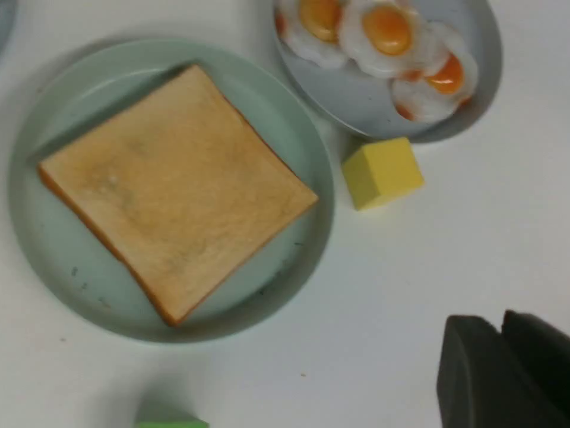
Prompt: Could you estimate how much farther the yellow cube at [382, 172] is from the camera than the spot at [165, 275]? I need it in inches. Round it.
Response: around 2 inches

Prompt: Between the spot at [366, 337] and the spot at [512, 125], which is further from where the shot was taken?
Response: the spot at [512, 125]

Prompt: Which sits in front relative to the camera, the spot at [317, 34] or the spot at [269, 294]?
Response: the spot at [269, 294]

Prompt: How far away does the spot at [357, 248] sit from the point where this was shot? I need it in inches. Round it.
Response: around 14 inches

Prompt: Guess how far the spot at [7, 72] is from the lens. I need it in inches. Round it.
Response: around 13 inches

